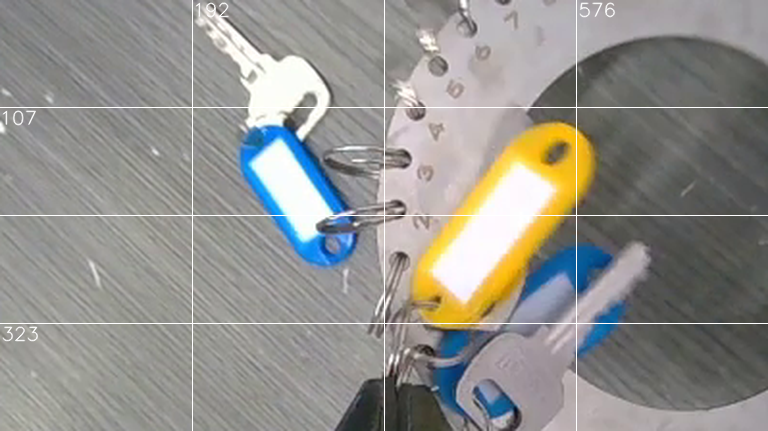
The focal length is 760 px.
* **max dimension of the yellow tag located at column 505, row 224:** 2 inches
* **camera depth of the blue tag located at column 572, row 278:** 7 inches
